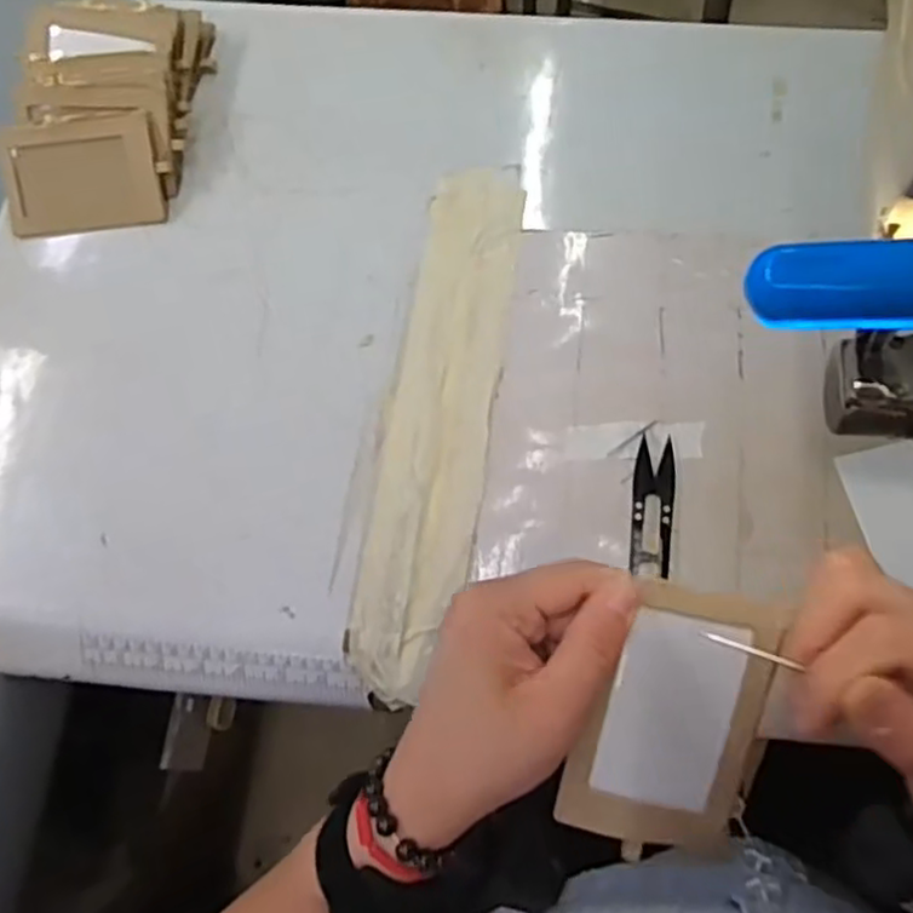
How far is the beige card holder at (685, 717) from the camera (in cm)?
32.4
